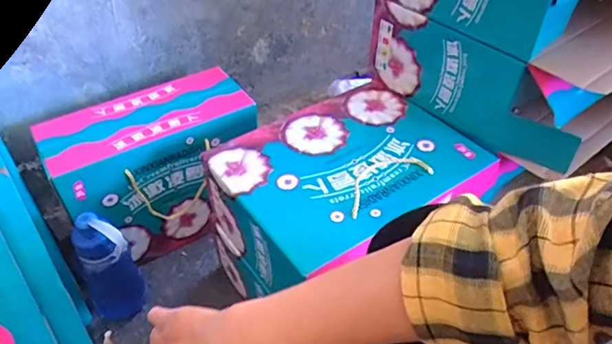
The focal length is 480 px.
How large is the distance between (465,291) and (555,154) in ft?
1.493

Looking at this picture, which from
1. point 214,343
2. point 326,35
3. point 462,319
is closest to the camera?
point 462,319

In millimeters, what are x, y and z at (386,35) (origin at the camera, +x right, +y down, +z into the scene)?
(130, -220, 771)

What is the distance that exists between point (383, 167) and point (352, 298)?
0.365 meters

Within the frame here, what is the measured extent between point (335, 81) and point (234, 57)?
323 millimetres

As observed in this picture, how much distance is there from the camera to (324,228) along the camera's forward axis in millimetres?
581

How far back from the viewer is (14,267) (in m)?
0.653

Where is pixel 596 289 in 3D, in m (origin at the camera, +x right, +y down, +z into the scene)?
(0.153, 0.062, 0.253)

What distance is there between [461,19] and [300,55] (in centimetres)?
58.8

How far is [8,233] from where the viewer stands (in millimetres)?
645

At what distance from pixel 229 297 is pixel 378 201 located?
0.378 metres

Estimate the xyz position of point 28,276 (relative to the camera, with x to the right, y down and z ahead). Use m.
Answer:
(-0.388, 0.146, 0.669)

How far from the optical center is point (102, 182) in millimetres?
744

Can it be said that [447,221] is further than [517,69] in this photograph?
No

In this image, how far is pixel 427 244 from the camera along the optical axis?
30.3 centimetres

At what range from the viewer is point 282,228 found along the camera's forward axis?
0.576 m

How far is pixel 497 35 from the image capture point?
88.4 cm

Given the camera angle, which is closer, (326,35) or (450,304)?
(450,304)

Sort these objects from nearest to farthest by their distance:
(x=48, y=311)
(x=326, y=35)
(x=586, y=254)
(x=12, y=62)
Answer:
(x=586, y=254) < (x=48, y=311) < (x=12, y=62) < (x=326, y=35)

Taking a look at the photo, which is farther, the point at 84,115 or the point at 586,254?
the point at 84,115

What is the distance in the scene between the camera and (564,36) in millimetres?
639

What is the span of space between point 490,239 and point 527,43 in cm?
71.4

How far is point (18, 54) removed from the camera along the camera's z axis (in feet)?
2.544
